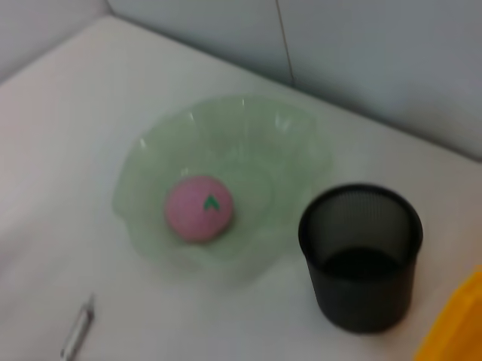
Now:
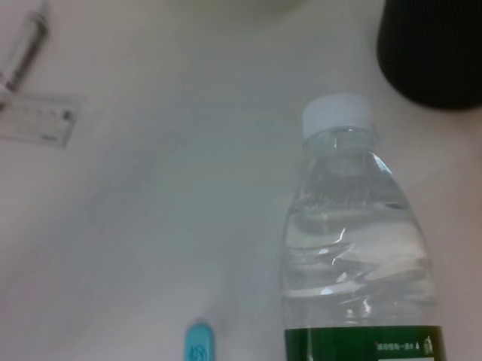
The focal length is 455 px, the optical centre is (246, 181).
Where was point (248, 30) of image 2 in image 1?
[231, 294]
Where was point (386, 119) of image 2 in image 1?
[333, 348]
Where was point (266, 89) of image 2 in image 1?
[248, 336]
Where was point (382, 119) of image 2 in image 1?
[330, 349]
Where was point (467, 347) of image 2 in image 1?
out of view
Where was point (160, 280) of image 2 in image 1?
out of view
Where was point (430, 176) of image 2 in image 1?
out of view
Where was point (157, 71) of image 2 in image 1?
[172, 333]
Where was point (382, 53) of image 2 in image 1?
[319, 303]
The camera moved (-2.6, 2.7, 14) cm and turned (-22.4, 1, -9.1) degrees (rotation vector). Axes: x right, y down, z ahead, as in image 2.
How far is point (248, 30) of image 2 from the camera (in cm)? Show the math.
Same point in image 1: (231, 294)
Lens distortion: small
With the camera's turn undone = (231, 294) rotated by (22.4, -1, 9.1) degrees = (220, 110)
Shift in y = 110 − 30 = 80 px
Pixels from centre = 110 − 181 = -71 px
Depth = (focal length × move down − pixels from centre × move ahead) / shift = (455 × 2.7 − (-71) × 14) / 80 = (1228.5 − (-994)) / 80 = 2222.5 / 80 = 27.8 cm
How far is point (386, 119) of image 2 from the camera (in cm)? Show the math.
Same point in image 1: (333, 348)
Lens distortion: small
With the camera's turn undone = (333, 348) rotated by (22.4, -1, 9.1) degrees = (307, 174)
Shift in x = 307 − 386 = -79 px
Pixels from centre = 307 − 246 = 61 px
Depth = (focal length × move right − pixels from centre × move ahead) / shift = (455 × (-2.6) − 61 × 14) / (-79) = (-1183 − 854) / (-79) = -2037 / (-79) = 25.8 cm
